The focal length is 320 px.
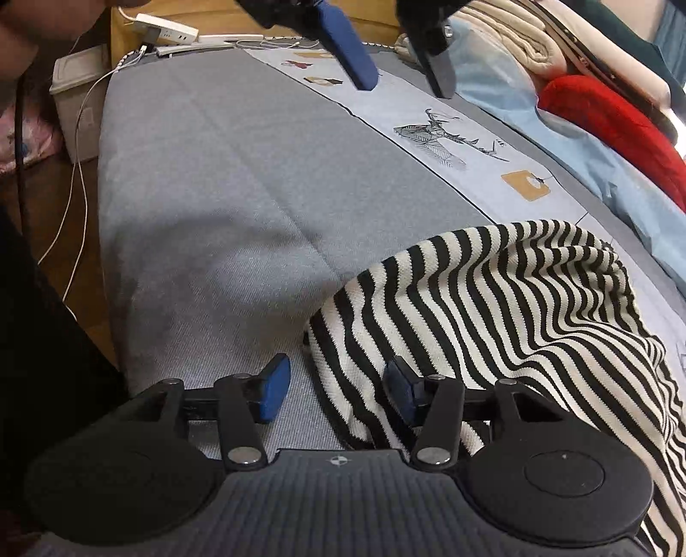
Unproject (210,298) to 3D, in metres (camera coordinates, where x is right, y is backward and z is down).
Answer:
(-0.082, -0.191, 0.006)

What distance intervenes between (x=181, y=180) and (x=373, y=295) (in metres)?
0.210

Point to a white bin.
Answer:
(77,107)

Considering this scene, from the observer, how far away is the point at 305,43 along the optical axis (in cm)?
75.2

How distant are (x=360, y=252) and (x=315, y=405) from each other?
134 mm

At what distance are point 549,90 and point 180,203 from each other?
0.896m

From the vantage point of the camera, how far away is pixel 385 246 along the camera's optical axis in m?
0.261

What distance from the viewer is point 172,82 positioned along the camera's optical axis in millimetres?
416

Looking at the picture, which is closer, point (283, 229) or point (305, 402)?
point (305, 402)

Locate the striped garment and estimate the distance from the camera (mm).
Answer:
(492,300), 200 mm

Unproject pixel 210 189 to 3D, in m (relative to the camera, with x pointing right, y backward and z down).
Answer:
(-0.115, -0.258, -0.088)

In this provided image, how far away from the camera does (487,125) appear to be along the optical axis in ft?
1.924

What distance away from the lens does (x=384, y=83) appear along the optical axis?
0.598 m

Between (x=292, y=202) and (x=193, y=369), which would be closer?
(x=193, y=369)

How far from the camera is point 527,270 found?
0.211 metres

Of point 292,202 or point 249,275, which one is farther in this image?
point 292,202

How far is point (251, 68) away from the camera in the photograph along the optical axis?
50.9cm

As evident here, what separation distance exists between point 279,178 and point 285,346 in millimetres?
179

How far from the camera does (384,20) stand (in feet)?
2.716
